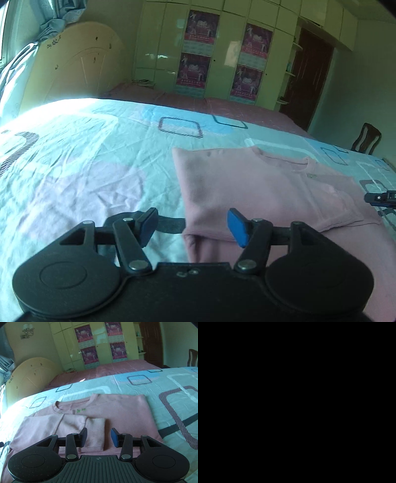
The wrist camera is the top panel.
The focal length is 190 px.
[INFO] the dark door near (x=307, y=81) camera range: 2441 millimeters
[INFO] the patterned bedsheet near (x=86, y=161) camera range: 244 millimeters
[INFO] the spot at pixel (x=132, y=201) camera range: 207 millimeters
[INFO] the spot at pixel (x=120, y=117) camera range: 395 millimeters
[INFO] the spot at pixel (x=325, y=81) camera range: 2404 millimeters
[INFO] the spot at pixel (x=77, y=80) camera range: 809 millimeters
